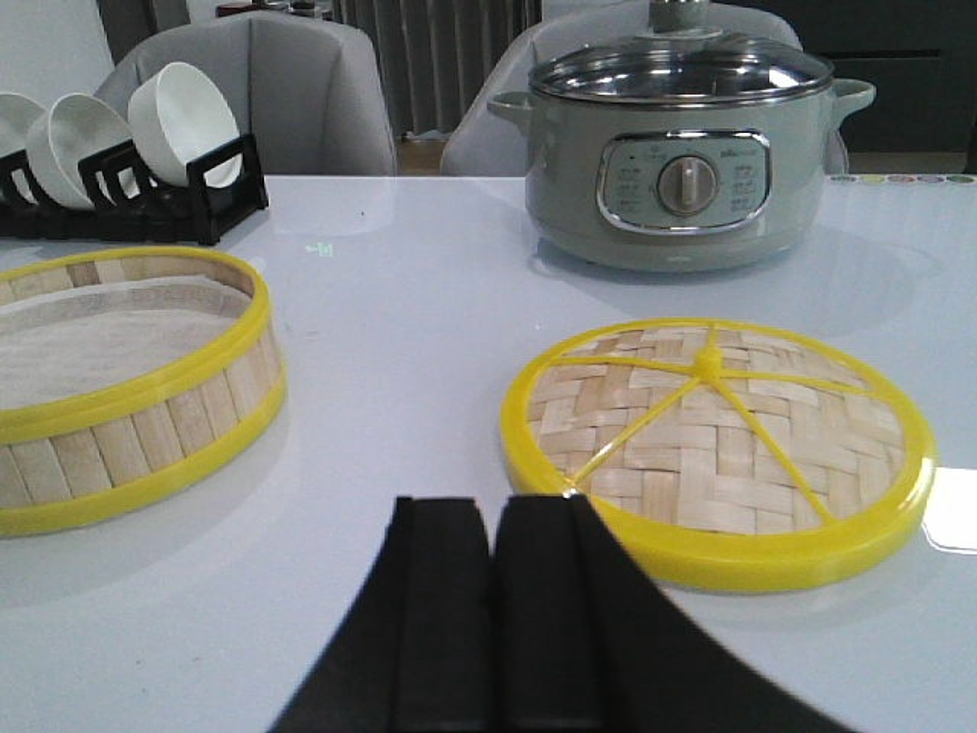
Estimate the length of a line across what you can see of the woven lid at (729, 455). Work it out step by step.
Physical size ~ 20.4 cm
Edges: (503, 418), (927, 489)
Apparent size = sqrt((927 - 503)**2 + (489 - 418)**2) = 430 px
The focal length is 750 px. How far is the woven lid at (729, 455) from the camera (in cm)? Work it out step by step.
Depth = focal length * physical size / apparent size = 750 * 20.4 / 430 = 35.6 cm
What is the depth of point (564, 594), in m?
0.091
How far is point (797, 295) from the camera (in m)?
0.566
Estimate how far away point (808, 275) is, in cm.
59.4
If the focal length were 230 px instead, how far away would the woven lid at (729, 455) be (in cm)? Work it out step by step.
Depth = focal length * physical size / apparent size = 230 * 20.4 / 430 = 10.9 cm
